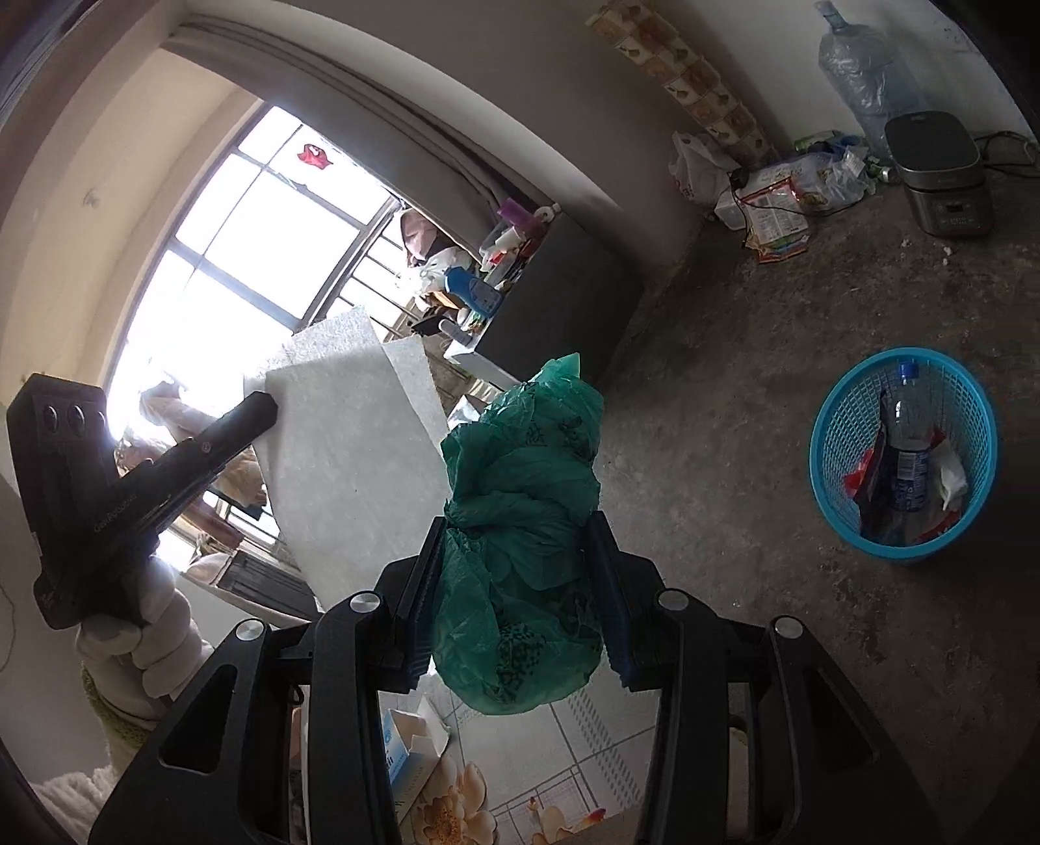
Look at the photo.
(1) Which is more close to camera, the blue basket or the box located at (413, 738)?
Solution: box
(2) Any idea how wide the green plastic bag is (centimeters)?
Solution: 3.8
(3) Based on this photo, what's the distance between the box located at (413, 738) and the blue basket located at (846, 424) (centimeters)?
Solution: 57.6
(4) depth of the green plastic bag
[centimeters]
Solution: 8.6
